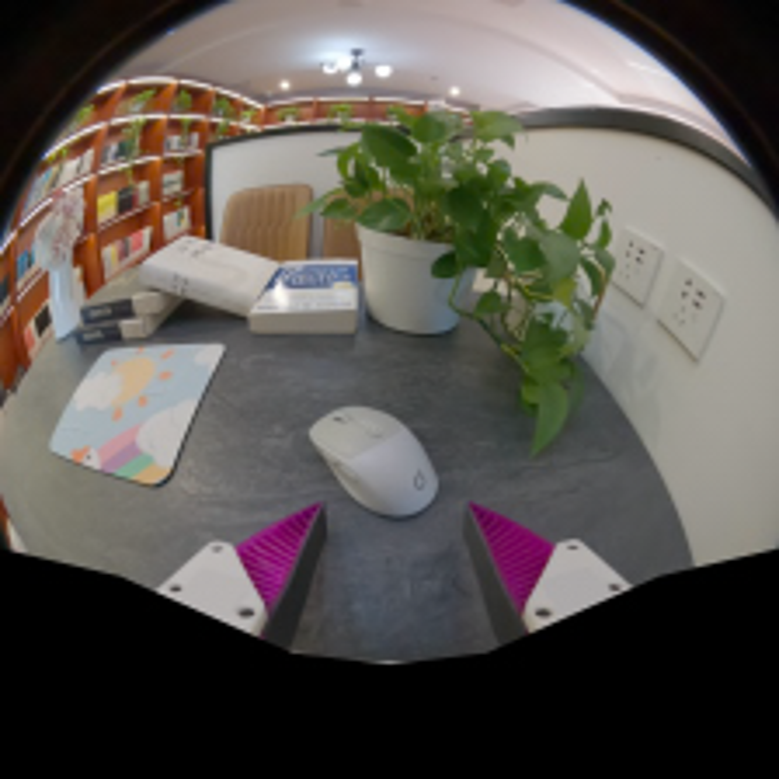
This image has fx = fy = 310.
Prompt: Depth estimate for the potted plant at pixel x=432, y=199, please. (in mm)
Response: 241 millimeters

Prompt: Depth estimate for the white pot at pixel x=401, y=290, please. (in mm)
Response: 342 millimeters

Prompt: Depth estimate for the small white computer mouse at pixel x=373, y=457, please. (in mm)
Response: 197 millimeters

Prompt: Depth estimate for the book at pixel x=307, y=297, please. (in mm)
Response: 380 millimeters

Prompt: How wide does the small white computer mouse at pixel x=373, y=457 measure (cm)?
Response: 6.1 centimeters

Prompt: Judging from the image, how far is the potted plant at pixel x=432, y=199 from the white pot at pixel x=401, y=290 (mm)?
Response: 121 millimeters

